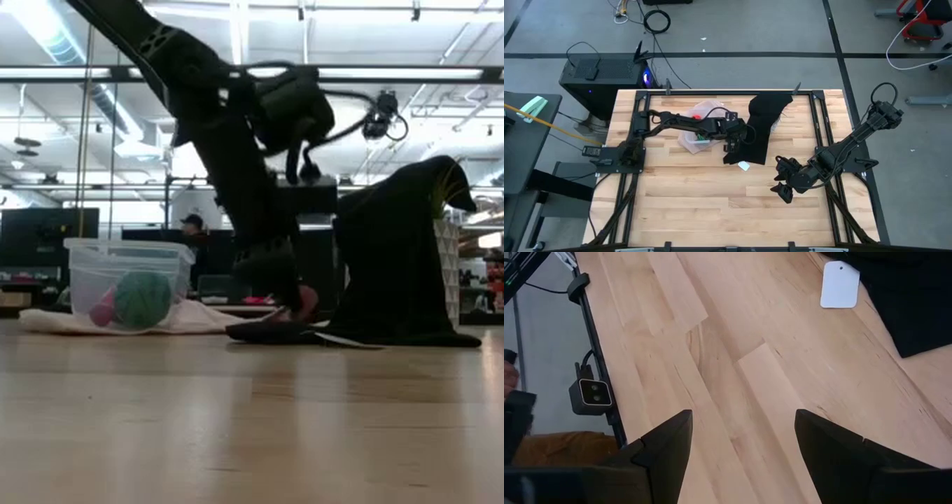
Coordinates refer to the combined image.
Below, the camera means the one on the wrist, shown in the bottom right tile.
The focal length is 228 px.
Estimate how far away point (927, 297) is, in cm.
20.8
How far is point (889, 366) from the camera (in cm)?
21.4
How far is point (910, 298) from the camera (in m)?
0.21
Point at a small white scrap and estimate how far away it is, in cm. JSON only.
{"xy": [840, 283], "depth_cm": 24.3}
